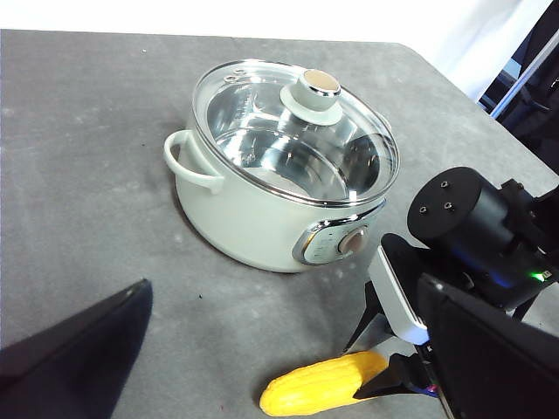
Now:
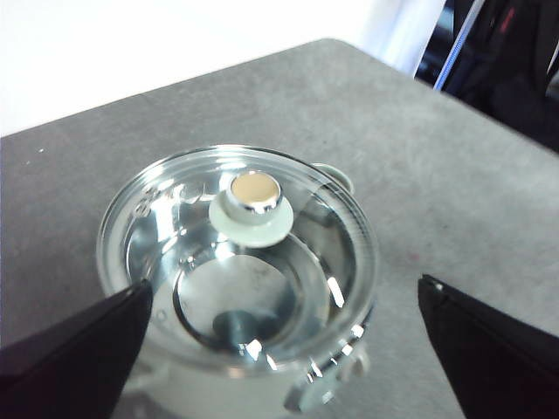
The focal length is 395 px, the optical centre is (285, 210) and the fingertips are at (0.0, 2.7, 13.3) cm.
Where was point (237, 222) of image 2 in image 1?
[299, 103]
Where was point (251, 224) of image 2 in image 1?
[309, 108]
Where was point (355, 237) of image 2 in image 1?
[382, 160]
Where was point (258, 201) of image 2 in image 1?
[320, 88]
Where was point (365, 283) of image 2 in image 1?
[382, 184]
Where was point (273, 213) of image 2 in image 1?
[328, 104]
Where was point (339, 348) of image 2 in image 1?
[349, 213]
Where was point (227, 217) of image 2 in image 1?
[293, 99]
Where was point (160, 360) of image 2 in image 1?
[221, 167]
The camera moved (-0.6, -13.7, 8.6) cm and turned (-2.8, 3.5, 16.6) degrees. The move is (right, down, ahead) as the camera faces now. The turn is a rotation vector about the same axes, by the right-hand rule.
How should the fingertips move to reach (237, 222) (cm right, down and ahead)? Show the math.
In image 1: (299, 103)
Lens distortion: small
Corrected for the turn = (299, 103) rotated by (2.8, -3.5, -16.6) degrees = (241, 86)
Disparity in y = 86 - 222 = -136 px
Pixels from centre = 86 - 210 = -124 px
Depth = (focal length * move down - pixels from centre * move ahead) / disparity = (395 * (-13.7) - (-124) * 8.6) / (-136) = (-5411.5 - (-1066.4)) / (-136) = -4345.1 / (-136) = 31.9 cm
Right of the camera = (x - centre x) * depth / focal length = (237 - 285) * 31.9 / 395 = -3.9 cm
Down from the camera = (y - centre y) * depth / focal length = (222 - 210) * 31.9 / 395 = 1.0 cm
Offset = (right, down, depth) - fingertips = (-3.9, 1.0, 31.9) - (0.0, 2.7, 13.3) = (-3.9, -1.7, 18.6) cm
Would the fingertips close on that exact spot? no
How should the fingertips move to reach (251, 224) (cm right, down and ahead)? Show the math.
In image 1: (309, 108)
Lens distortion: small
Corrected for the turn = (309, 108) rotated by (2.8, -3.5, -16.6) degrees = (252, 88)
Disparity in y = 88 - 224 = -136 px
Pixels from centre = 88 - 210 = -122 px
Depth = (focal length * move down - pixels from centre * move ahead) / disparity = (395 * (-13.7) - (-122) * 8.6) / (-136) = (-5411.5 - (-1049.2)) / (-136) = -4362.3 / (-136) = 32.1 cm
Right of the camera = (x - centre x) * depth / focal length = (251 - 285) * 32.1 / 395 = -2.8 cm
Down from the camera = (y - centre y) * depth / focal length = (224 - 210) * 32.1 / 395 = 1.1 cm
Offset = (right, down, depth) - fingertips = (-2.8, 1.1, 32.1) - (0.0, 2.7, 13.3) = (-2.8, -1.6, 18.8) cm
Would the fingertips close on that exact spot? no
